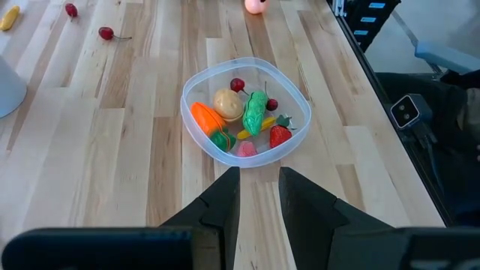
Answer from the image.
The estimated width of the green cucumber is 1.2 inches.
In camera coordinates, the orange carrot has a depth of 13.2 inches.
